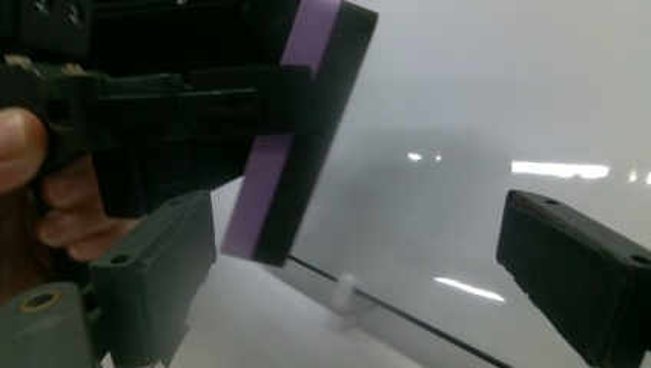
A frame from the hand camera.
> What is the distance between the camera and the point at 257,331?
Maybe 231 millimeters.
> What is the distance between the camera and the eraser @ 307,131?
Maybe 116 millimeters.
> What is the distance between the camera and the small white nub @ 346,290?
Maybe 209 millimeters.
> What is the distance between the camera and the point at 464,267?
Maybe 169 millimeters.
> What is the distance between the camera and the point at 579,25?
Maybe 163 millimeters.
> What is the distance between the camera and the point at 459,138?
Maybe 189 millimeters.
